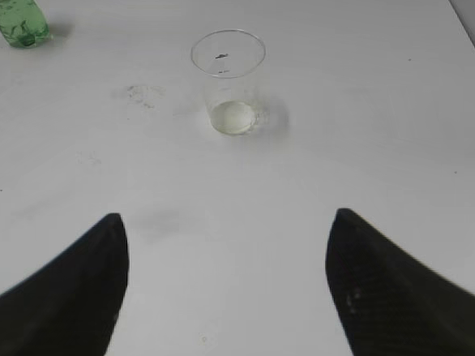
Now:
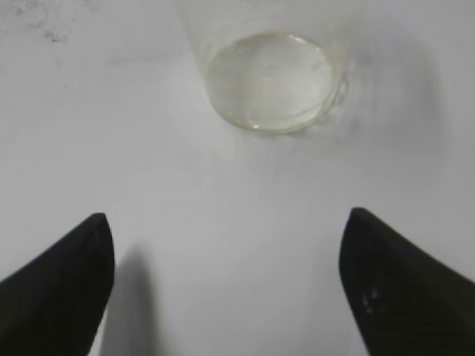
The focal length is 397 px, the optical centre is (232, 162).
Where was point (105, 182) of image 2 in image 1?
[180, 152]
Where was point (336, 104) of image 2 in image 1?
[255, 124]
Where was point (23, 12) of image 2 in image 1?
[132, 96]
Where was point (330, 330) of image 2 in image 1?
[253, 184]
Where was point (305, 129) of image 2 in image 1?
[245, 132]
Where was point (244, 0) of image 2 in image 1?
[221, 88]
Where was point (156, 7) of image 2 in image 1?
[187, 92]
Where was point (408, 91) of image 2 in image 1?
[279, 118]
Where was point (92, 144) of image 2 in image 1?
[172, 142]
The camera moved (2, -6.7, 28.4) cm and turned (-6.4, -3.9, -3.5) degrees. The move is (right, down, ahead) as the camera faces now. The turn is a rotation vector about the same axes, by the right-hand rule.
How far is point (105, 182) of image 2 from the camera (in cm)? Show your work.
Same point in image 1: (180, 152)
Lens distortion: small
Without the rotation = (180, 152) rotated by (6.4, 3.9, 3.5) degrees = (209, 105)
Disparity in x = 209 - 105 = 104 px
Pixels from centre = 209 - 232 = -23 px
Depth = (focal length * move right - pixels from centre * move ahead) / disparity = (397 * 2 - (-23) * 28.4) / 104 = (794 - (-653.2)) / 104 = 1447.2 / 104 = 13.9 cm
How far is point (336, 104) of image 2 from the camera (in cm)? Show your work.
Same point in image 1: (255, 124)
Lens distortion: small
Without the rotation = (255, 124) rotated by (6.4, 3.9, 3.5) degrees = (287, 81)
Disparity in x = 287 - 336 = -49 px
Pixels from centre = 287 - 232 = 55 px
Depth = (focal length * move right - pixels from centre * move ahead) / disparity = (397 * 2 - 55 * 28.4) / (-49) = (794 - 1562) / (-49) = -768 / (-49) = 15.7 cm
